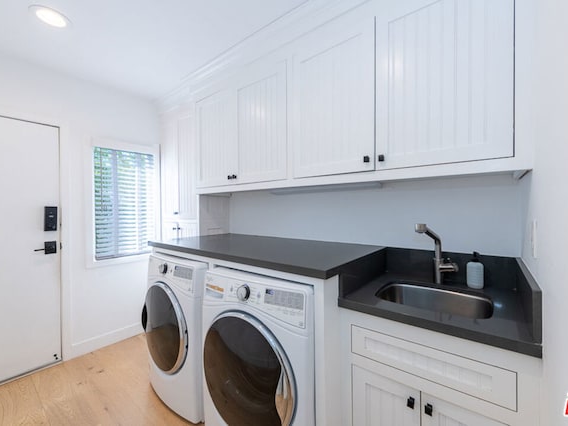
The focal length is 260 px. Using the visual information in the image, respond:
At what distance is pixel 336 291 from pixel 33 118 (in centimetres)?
269

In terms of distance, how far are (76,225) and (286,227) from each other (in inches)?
74.4

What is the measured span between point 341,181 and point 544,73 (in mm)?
853

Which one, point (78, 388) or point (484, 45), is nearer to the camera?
point (484, 45)

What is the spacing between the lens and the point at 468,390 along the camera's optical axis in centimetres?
83

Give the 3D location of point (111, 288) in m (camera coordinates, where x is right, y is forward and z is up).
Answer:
(-1.68, 2.63, -0.74)

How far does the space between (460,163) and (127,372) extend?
2693 millimetres

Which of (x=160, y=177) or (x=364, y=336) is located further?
(x=160, y=177)

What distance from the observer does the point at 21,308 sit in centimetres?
214

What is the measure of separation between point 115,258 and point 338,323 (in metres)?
2.42

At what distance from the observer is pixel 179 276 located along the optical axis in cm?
163

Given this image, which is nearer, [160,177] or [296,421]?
[296,421]

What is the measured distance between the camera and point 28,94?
2180mm

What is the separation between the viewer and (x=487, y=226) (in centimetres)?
130

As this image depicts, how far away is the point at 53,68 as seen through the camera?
7.47 feet

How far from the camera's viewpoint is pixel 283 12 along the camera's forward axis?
1579 millimetres

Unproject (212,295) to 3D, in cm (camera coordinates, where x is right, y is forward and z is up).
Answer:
(-37, 140, -43)

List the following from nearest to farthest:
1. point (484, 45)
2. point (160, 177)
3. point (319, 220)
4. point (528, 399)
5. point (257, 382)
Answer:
point (528, 399)
point (484, 45)
point (257, 382)
point (319, 220)
point (160, 177)

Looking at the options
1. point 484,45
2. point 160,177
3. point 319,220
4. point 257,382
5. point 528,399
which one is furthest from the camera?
point 160,177

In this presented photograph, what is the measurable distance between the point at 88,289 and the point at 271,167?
2.12 metres

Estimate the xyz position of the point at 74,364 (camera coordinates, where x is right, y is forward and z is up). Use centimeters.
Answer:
(-176, 229, -128)

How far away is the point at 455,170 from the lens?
1076 mm

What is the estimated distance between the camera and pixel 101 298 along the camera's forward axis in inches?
101
